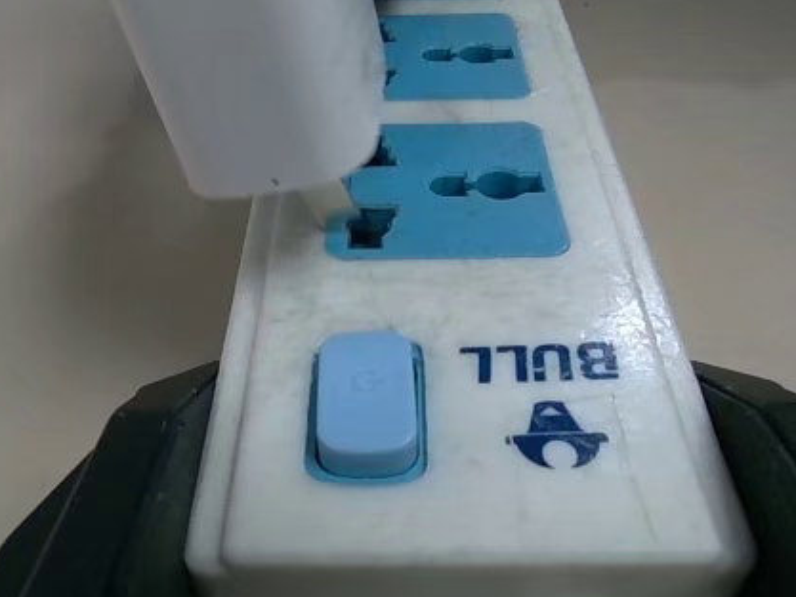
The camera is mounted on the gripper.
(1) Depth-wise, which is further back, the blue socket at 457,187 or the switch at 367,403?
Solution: The blue socket
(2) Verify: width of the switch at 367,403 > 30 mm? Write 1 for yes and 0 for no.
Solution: 0
